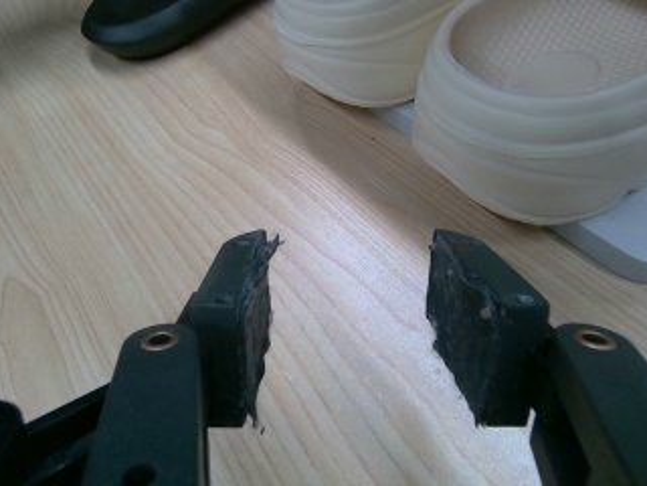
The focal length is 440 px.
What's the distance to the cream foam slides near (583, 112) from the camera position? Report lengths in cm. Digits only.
12.8
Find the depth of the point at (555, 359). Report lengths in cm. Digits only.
6.9
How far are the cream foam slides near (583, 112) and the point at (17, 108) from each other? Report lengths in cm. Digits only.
32.8
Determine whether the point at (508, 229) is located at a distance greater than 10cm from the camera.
yes
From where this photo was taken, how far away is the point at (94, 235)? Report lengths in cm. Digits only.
21.7
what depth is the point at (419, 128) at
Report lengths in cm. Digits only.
16.7
